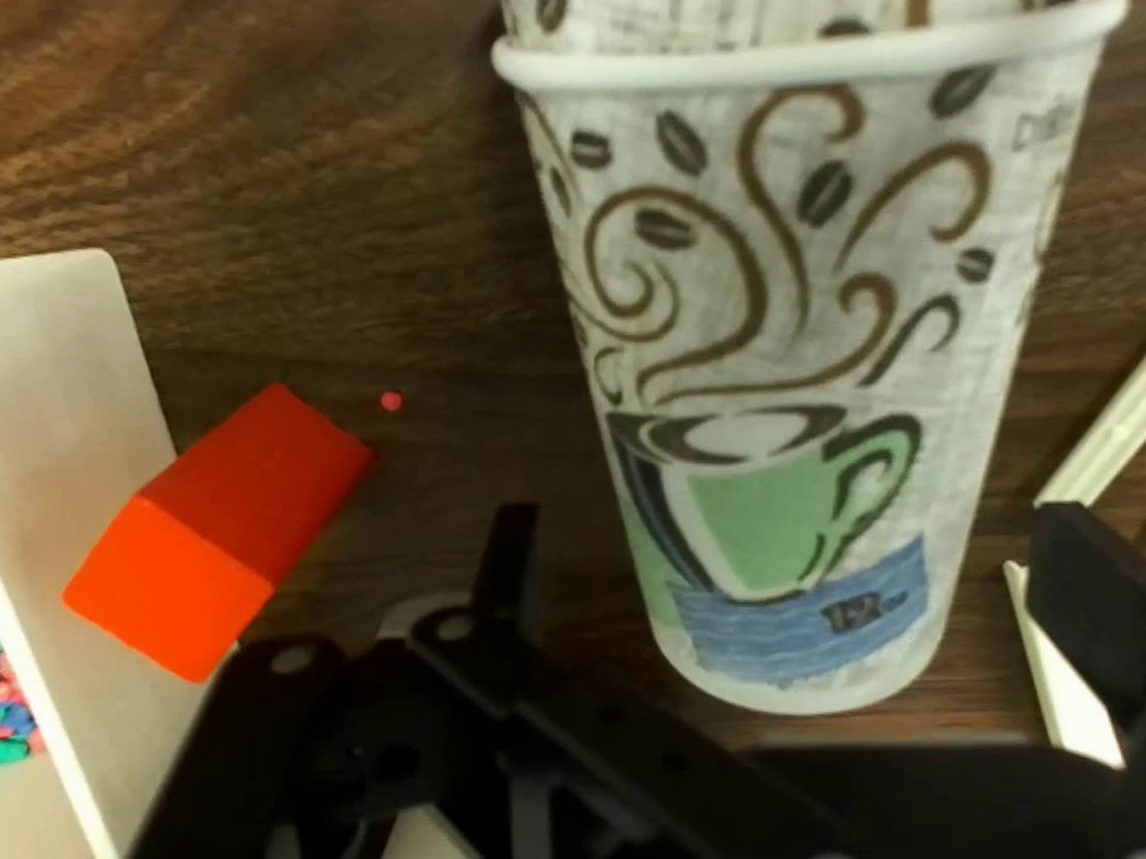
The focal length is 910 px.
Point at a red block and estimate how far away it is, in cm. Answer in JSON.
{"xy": [222, 528], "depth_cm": 16.1}
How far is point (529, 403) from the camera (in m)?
0.205
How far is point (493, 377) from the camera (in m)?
0.203
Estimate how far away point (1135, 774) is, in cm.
8.1
